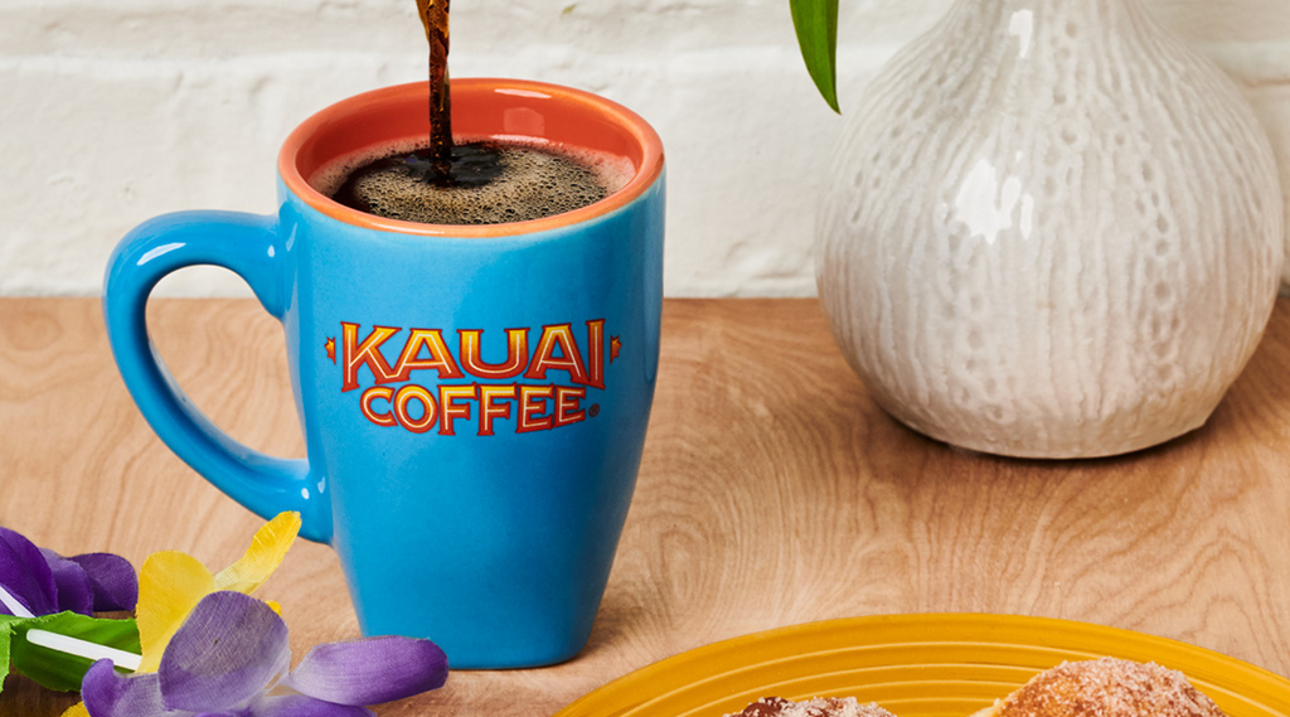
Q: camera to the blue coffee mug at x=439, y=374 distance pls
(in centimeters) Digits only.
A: 41.6
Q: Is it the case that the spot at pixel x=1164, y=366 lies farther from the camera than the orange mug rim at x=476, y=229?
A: yes
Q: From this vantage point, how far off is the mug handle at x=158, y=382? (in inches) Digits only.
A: 17.5
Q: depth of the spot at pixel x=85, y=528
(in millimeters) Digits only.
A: 513
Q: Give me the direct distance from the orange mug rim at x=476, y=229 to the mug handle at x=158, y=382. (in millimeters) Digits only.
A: 92
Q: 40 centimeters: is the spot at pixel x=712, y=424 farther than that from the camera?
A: yes
